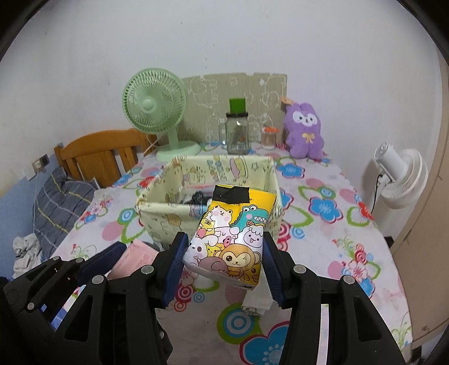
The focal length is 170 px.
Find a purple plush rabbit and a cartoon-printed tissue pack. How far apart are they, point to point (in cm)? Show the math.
Purple plush rabbit: pixel (301, 122), depth ~ 49.4 cm
Cartoon-printed tissue pack: pixel (225, 247), depth ~ 10.5 cm
Gap in the image plane ~ 36.9 cm
Depth gap = 49.4 - 10.5 = 38.9 cm
Total distance = sqrt(gap in the image plane**2 + depth gap**2) = sqrt(36.9**2 + 38.9**2) = 53.6 cm
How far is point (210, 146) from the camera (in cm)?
65.0
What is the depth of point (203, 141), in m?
0.698
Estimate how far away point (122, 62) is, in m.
0.509
